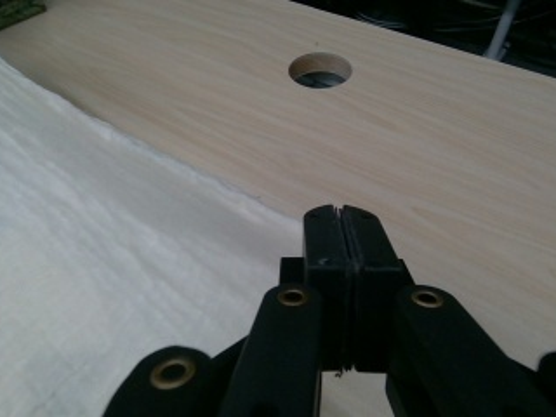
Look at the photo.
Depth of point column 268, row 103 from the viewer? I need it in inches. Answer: ~10.7 inches
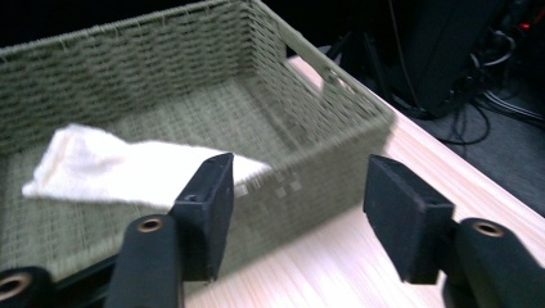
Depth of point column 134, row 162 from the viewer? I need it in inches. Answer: ~12.1 inches
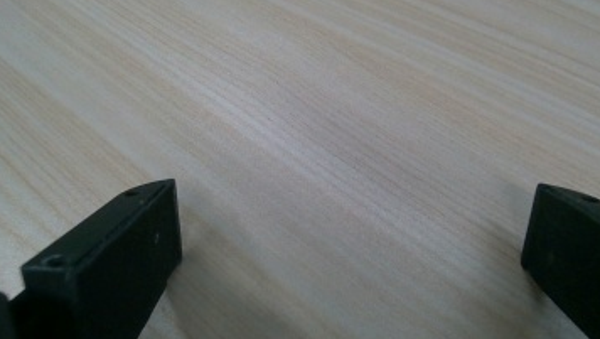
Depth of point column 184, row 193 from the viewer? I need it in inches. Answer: ~4.2 inches
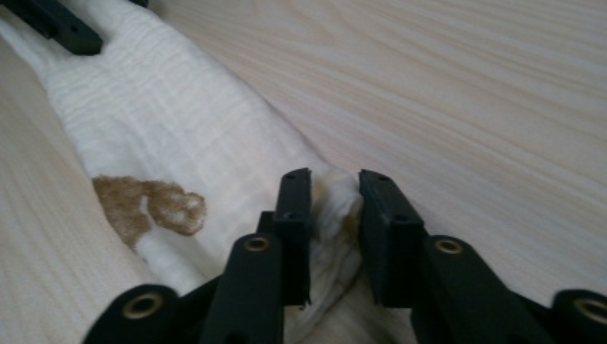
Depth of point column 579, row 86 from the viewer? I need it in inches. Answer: ~5.0 inches
